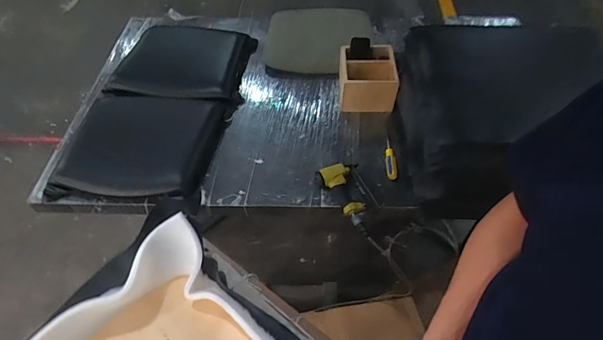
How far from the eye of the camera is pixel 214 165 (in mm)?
1259

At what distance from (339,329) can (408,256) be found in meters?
0.670

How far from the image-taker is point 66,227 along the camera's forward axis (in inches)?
81.46

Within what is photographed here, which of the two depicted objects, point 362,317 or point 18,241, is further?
point 18,241

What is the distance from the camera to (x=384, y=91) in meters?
1.333

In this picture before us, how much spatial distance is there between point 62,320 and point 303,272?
4.485 ft

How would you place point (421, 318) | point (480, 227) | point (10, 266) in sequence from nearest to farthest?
point (480, 227), point (421, 318), point (10, 266)

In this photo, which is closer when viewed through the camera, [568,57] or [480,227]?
[480,227]

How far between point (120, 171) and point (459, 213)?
3.450ft

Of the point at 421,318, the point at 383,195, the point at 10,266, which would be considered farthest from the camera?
the point at 10,266

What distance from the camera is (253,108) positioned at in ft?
4.742

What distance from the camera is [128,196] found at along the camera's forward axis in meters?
1.193

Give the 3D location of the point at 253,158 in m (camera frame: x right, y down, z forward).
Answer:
(-0.162, -0.040, 1.296)

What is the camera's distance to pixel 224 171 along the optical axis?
4.126 ft

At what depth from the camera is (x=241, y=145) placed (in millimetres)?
1333

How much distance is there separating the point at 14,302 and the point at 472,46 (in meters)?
2.304

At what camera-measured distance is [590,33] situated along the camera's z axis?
118.3 centimetres

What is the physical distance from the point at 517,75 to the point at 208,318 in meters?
1.163

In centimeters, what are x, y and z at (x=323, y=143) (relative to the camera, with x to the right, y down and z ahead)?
(7.6, -9.1, 132.3)

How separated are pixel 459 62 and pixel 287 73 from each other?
0.657 meters

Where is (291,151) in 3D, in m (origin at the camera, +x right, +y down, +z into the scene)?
(-0.034, -0.062, 1.309)

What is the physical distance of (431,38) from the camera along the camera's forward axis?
1302 mm

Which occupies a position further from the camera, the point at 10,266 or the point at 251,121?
the point at 10,266
